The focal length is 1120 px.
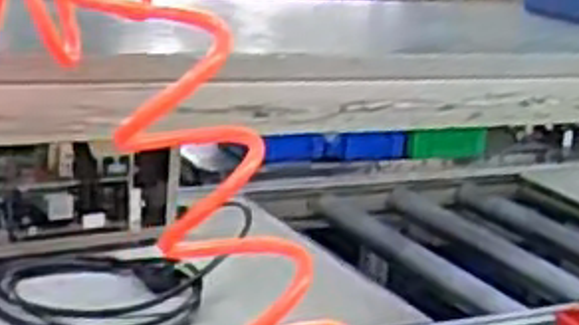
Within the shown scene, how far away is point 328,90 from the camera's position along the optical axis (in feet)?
2.788

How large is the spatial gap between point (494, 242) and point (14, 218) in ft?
2.925

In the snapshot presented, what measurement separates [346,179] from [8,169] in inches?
30.17

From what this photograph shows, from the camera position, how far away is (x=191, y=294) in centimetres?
140.1

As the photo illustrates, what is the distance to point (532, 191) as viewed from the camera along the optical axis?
7.375 feet

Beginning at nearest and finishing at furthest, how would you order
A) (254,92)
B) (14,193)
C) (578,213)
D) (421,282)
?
(254,92) < (14,193) < (421,282) < (578,213)

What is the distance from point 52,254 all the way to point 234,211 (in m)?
0.262

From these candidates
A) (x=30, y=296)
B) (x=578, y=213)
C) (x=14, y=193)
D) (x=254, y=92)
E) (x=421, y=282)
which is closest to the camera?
(x=254, y=92)

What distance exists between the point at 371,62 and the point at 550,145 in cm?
169.4

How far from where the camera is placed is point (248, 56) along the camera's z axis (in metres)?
0.825

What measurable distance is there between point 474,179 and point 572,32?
1273 millimetres

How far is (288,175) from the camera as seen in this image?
2.148 meters

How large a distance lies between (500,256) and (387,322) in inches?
22.63

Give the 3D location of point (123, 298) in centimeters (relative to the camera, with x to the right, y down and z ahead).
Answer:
(-20.4, 16.9, 141.2)

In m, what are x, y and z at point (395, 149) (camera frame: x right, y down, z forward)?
(0.211, -0.026, 2.225)

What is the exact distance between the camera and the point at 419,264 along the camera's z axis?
1.771 m

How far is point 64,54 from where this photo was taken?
70.7 cm

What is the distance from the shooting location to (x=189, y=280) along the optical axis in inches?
56.67

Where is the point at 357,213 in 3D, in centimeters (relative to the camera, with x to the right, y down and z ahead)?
(12.0, 8.9, 195.9)

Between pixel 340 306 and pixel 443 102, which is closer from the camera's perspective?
pixel 443 102

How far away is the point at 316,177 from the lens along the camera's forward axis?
2215 millimetres

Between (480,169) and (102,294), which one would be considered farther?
(480,169)

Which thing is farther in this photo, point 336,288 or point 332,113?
point 336,288
